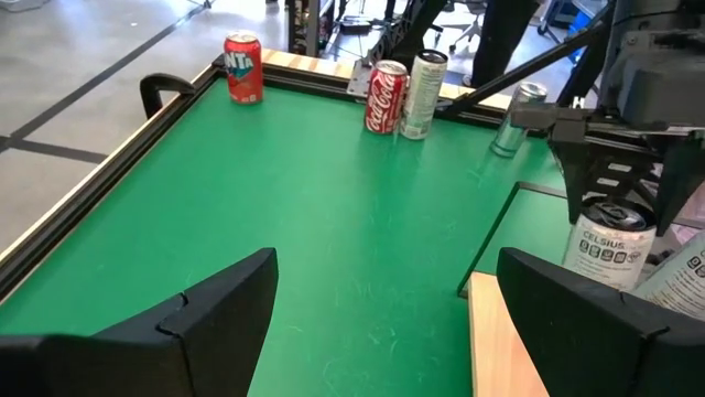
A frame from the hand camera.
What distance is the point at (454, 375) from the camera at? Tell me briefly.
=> Maybe 37.3 centimeters.
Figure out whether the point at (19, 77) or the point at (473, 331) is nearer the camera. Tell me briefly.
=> The point at (473, 331), I think.
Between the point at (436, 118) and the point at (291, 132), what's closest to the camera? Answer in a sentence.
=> The point at (291, 132) is closest.
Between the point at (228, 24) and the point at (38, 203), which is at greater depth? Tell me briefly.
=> The point at (228, 24), by depth.
